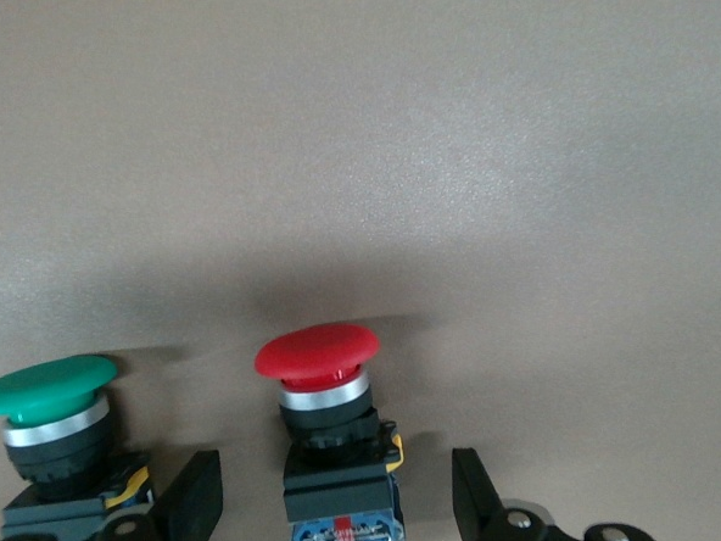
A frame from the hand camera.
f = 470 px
Question: An arrow in the image starts at the green-capped button at pixel [43, 394] and ends at the small plastic red button at pixel [313, 358]. Ignoring vertical movement, which way does it point, left or right?
(a) left
(b) right
Answer: (b) right

Question: Sweeping your eyes across the image from right to left, which do you reach first, the small plastic red button at pixel [313, 358] or the green-capped button at pixel [43, 394]?
(a) the green-capped button
(b) the small plastic red button
Answer: (b) the small plastic red button

